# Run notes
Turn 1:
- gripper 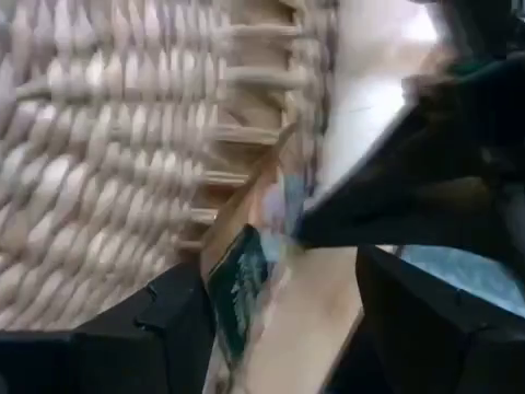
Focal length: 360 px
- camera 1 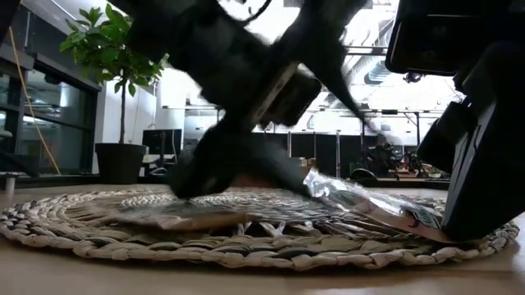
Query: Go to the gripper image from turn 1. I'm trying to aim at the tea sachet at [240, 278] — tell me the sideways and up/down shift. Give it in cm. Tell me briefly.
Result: Move 1.8cm to the left and 0.6cm down to align with the tea sachet at [240, 278].
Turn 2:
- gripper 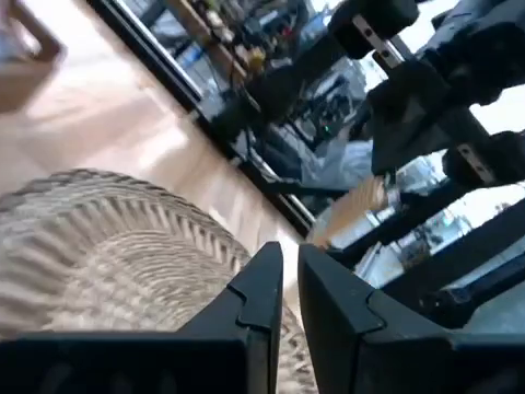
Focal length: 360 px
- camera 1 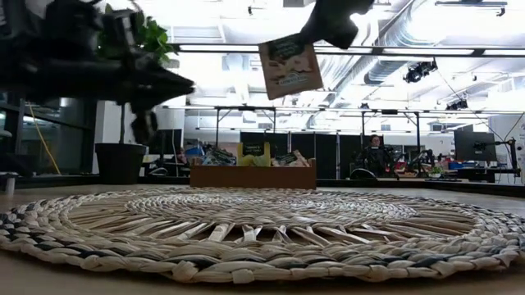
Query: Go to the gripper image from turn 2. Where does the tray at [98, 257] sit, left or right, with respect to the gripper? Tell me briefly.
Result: I'm going with left.
